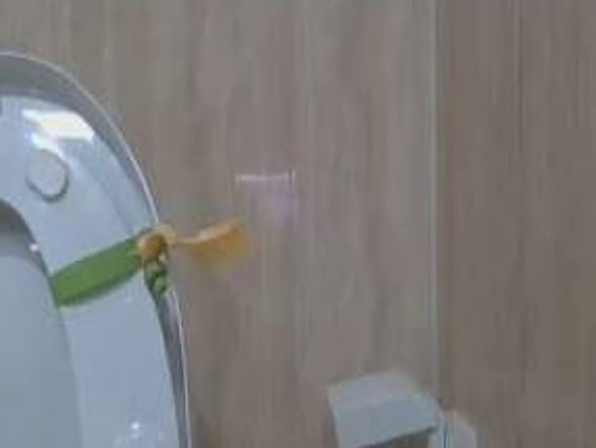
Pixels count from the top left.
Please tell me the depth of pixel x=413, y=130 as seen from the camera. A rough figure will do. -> about 0.88 metres
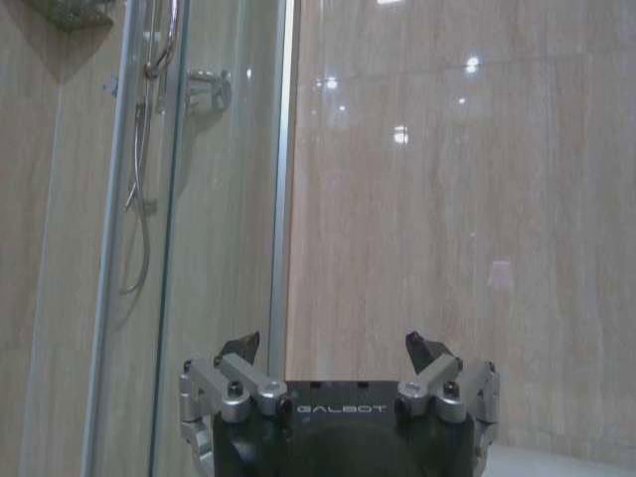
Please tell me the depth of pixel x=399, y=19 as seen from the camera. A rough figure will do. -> about 0.81 metres
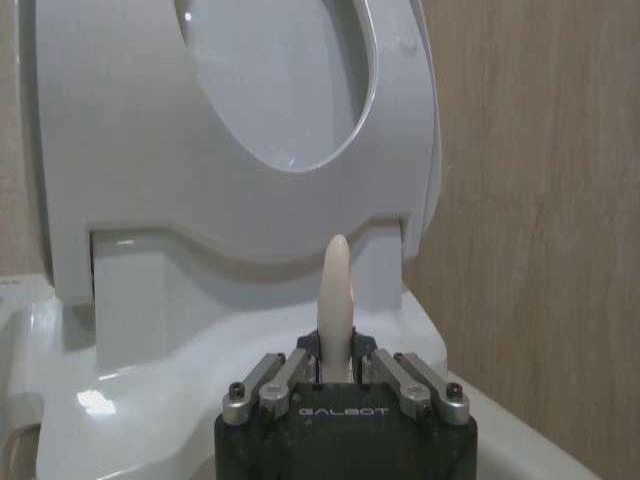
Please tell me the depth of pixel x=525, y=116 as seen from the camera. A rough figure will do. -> about 0.57 metres
